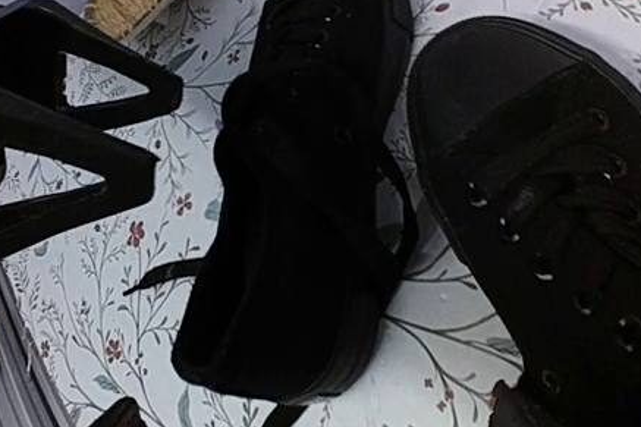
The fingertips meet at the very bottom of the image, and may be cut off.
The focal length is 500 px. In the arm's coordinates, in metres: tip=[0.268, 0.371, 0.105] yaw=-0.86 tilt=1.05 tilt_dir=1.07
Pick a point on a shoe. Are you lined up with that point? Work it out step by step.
Shoe: at (297, 283)
Going straight down, the gripper lands at: (459, 413)
Error right in the image ≈ -0.035 m
Error up in the image ≈ 0.047 m
Image right, in the arm's axes = (cos(yaw), sin(yaw)) = (cos(-0.86), sin(-0.86)) = (0.652, -0.758)
Image up, in the arm's axes = (-sin(yaw), cos(yaw)) = (0.758, 0.652)
Move = error right × image right + error up × image up = -0.035 × (0.652, -0.758) + 0.047 × (0.758, 0.652) = (0.013, 0.057) m
New position = tip + move = (0.268, 0.371) + (0.013, 0.057) = (0.281, 0.428) m
Length of the move = √(0.013² + 0.057²) = 0.058 m
Lined up (within 0.02 m)? 0.058 ≥ 0.02, so no
